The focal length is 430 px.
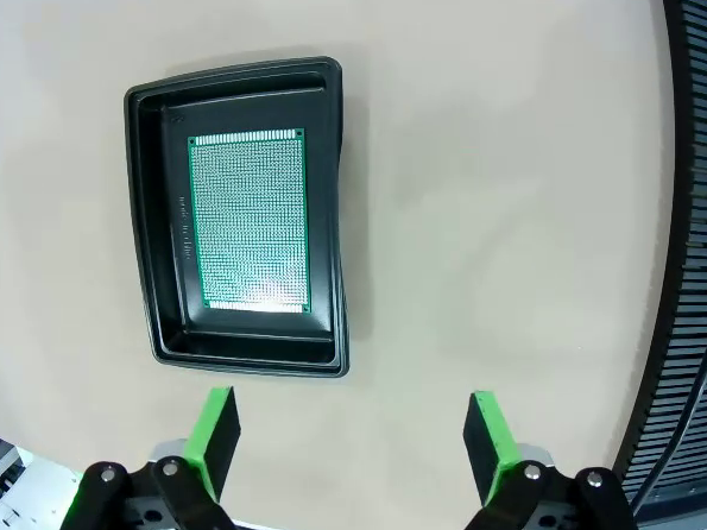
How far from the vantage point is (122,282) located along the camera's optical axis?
29.9cm

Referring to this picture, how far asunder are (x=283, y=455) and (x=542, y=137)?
11.90 inches

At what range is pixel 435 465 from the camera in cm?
30.3

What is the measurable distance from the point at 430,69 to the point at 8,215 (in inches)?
14.85

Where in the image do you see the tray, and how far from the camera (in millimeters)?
(257,338), 291 millimeters

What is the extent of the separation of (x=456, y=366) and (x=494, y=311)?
0.046 meters

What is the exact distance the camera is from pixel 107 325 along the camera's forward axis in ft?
1.027

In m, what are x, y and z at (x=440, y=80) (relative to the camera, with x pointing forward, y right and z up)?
(0.231, 0.051, 0.109)

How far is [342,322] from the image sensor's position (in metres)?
0.249

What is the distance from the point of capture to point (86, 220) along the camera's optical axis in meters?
0.290

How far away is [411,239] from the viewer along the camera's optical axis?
0.851ft

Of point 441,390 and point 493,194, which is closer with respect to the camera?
point 493,194

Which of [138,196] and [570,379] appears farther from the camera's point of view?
[570,379]

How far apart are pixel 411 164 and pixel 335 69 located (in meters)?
0.072

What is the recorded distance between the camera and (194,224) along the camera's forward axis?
27.6 cm

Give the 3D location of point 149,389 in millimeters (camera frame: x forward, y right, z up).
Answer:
(324, -175, -105)

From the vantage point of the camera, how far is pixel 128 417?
0.339 metres

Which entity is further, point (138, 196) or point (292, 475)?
point (292, 475)

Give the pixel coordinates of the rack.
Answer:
(693, 222)
